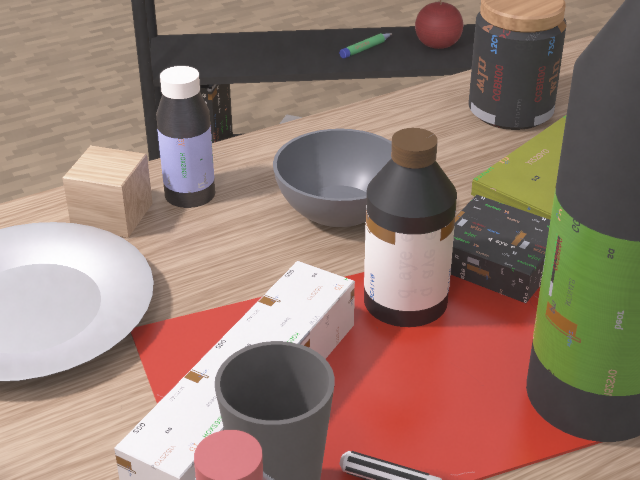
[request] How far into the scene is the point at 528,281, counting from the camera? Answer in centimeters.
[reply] The camera sees the point at 528,281 at a depth of 77.5 centimeters.
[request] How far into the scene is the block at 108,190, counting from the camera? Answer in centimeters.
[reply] The camera sees the block at 108,190 at a depth of 83.4 centimeters.
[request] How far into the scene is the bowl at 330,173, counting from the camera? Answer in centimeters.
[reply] The camera sees the bowl at 330,173 at a depth of 91.1 centimeters.
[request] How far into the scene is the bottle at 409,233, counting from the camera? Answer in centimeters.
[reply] The camera sees the bottle at 409,233 at a depth of 71.8 centimeters.
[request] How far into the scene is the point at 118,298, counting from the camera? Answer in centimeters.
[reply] The camera sees the point at 118,298 at a depth of 77.8 centimeters.
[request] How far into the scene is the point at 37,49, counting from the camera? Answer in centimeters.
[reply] The camera sees the point at 37,49 at a depth of 289.0 centimeters.
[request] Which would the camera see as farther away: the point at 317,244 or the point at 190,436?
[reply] In terms of distance to the camera, between the point at 317,244 and the point at 190,436 the larger belongs to the point at 317,244.
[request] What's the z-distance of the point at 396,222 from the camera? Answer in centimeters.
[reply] The depth of the point at 396,222 is 71.6 centimeters.
